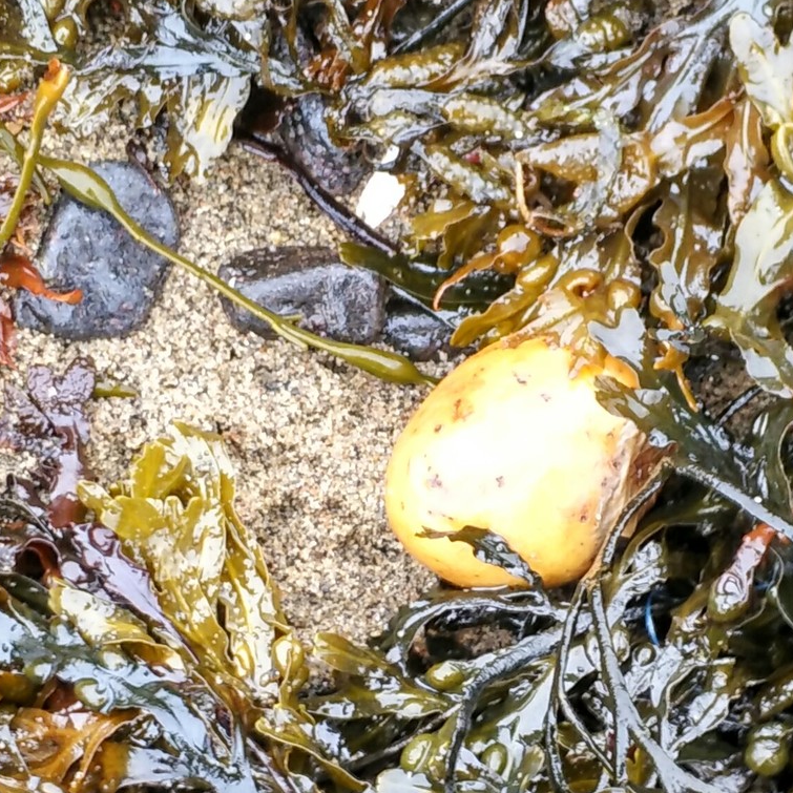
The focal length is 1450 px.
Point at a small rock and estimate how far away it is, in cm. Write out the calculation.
Pixel: (102, 259)
Endpoints: (61, 337), (149, 178)
Size in the image = √((149 − 61)² + (337 − 178)²) = 182 px
True size ≈ 4.9 cm
Depth = focal length × true size ÷ size in the image = 1450 × 4.9 ÷ 182 = 39.0 cm
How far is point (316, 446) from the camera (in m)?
0.401
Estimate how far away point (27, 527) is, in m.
0.384
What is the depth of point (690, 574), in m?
0.381
